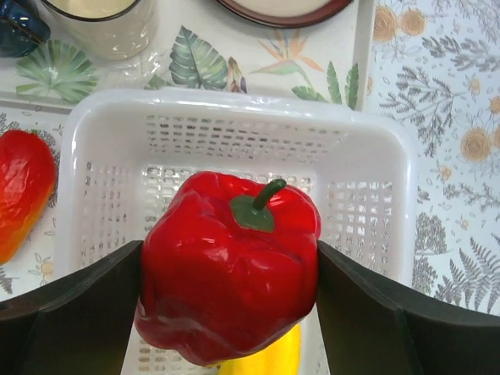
(1) The gripper needs to line up with the red pepper at (230,261); what side-to-side move does that take, in mm? Number only. Count right as positive.
Solution: 2
(2) Given the gripper's current pointing direction, how far ahead of the fingertips is the dark cup at (2,28), in mm? Number only.
Solution: 176
(3) In the photo, does the dark cup at (2,28) appear to the left of the hand? (Y/N)
Solution: Y
(4) What is the lateral distance, with direction, from the gripper tips to the tray at (316,63), in mm? Number only. Count right as positive.
Solution: 92
(5) how far forward along the gripper's pointing direction is the tray at (316,63) relative to the finger tips
Report lengths in mm. Number only.
Solution: 256
